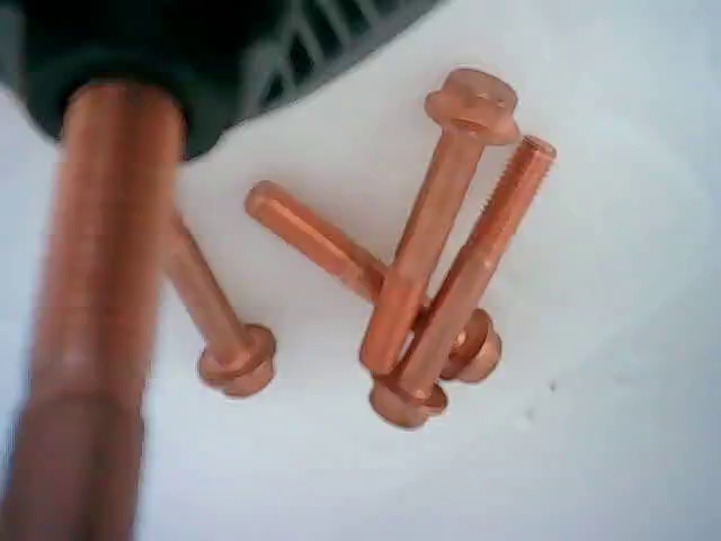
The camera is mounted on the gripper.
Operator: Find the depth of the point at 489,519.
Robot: 20.0 cm
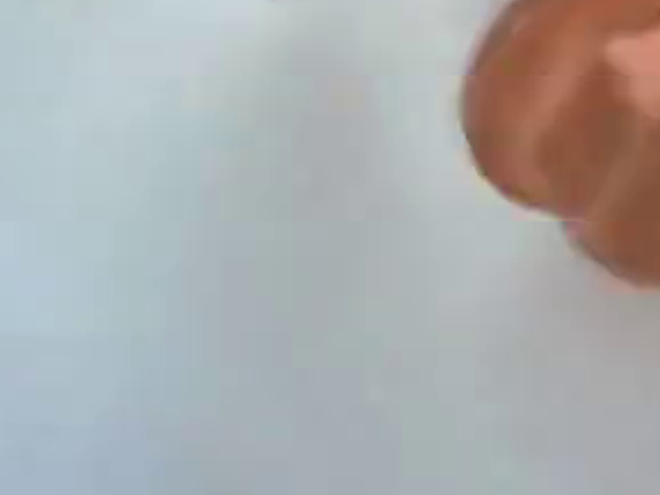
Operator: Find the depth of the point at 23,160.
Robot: 14.0 cm
